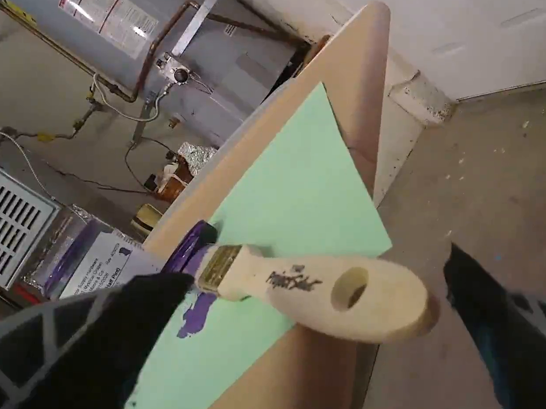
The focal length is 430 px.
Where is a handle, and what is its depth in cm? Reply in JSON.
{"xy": [341, 290], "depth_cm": 10.0}
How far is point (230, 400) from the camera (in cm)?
12.8
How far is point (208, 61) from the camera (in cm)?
170.8
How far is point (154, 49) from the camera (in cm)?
163.8
